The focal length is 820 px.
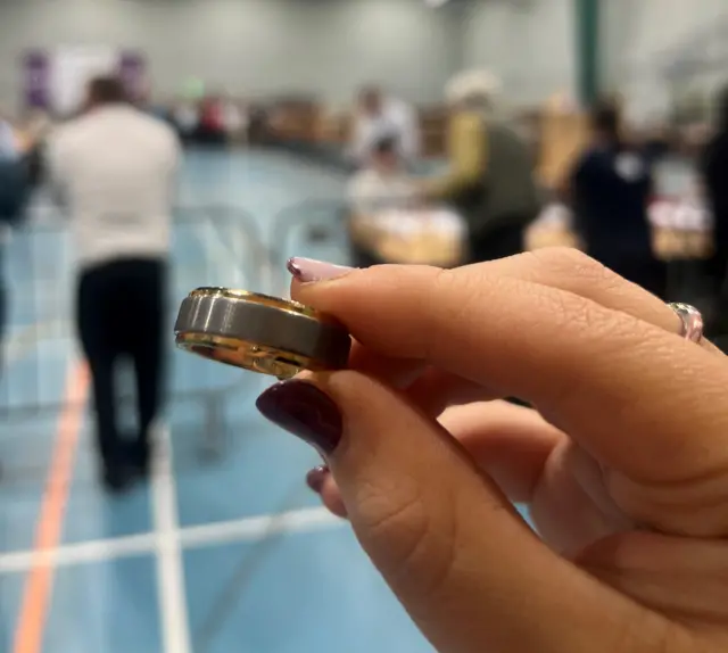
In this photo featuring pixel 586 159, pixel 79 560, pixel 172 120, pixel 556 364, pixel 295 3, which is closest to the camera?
pixel 556 364

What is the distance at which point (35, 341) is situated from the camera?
5668 millimetres

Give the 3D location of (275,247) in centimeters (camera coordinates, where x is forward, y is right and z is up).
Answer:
(536, -58, 52)

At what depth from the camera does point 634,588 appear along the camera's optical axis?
578 millimetres

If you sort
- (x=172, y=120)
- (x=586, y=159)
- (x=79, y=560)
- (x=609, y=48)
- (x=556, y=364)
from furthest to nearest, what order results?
(x=172, y=120)
(x=609, y=48)
(x=586, y=159)
(x=79, y=560)
(x=556, y=364)

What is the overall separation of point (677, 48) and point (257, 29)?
12.5m

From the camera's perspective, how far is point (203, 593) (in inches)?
104

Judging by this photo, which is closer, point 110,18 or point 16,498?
point 16,498

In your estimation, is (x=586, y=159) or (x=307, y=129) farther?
(x=307, y=129)

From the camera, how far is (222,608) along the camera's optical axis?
2555mm

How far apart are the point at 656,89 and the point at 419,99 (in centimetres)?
1030

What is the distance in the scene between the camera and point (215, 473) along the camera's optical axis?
3.55m

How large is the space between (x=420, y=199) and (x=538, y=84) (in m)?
14.1

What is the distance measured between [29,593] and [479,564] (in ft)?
8.23

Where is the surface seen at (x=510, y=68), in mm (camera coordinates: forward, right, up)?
(19547, 3481, 6136)

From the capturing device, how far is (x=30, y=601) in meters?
2.60

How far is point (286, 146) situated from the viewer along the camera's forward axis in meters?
18.9

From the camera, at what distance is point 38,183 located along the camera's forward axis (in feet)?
27.9

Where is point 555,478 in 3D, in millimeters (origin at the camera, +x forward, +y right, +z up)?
(820, 192, -152)

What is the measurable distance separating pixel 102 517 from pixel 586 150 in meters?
2.92

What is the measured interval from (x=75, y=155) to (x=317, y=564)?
67.7 inches

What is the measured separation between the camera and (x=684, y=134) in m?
8.38
